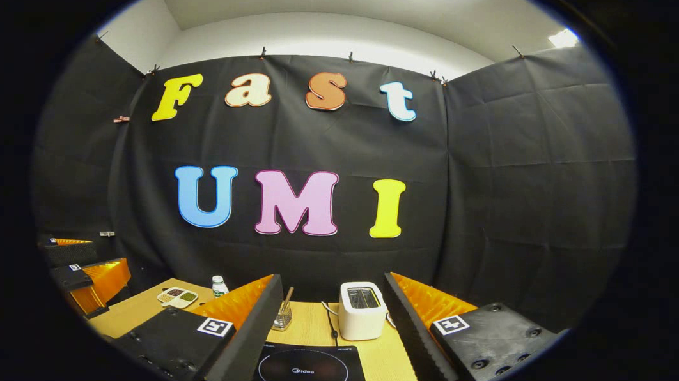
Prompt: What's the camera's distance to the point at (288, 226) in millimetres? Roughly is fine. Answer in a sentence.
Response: The distance from the camera to the point at (288, 226) is 878 mm.

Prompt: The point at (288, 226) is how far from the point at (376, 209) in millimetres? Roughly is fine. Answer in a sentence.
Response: The direct distance between the point at (376, 209) and the point at (288, 226) works out to 412 mm.

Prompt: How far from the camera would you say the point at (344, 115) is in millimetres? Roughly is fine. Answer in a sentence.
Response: Relative to the camera, the point at (344, 115) sits at a depth of 967 mm.

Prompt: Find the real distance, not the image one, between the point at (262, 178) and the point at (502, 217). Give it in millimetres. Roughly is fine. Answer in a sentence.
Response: A straight line from the point at (262, 178) to the point at (502, 217) would be 1098 mm long.

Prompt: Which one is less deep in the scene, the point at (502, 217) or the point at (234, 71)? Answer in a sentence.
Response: In the depth comparison of the point at (502, 217) and the point at (234, 71), the closer one is the point at (502, 217).

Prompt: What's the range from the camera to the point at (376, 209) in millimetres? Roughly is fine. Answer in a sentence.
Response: In this image, the depth of the point at (376, 209) is roughly 940 mm.

